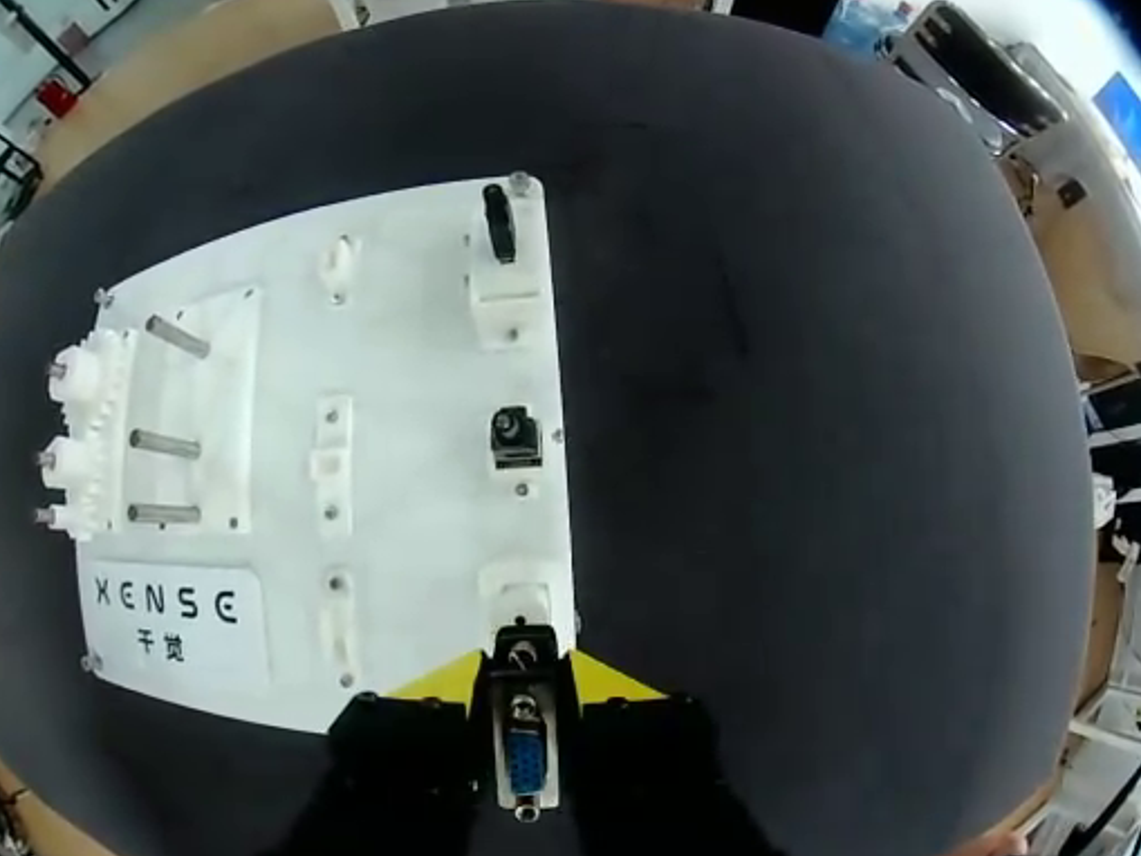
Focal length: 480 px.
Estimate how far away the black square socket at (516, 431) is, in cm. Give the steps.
Real size ≈ 2.1 cm
Opposite edges: (516, 406), (516, 467)
Size in the image = 467 − 406 = 61 px
Depth = focal length × real size ÷ size in the image = 480 × 2.1 ÷ 61 = 16.5 cm
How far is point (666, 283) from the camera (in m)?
0.198
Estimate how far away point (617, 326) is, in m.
0.197
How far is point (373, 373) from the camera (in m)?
0.187
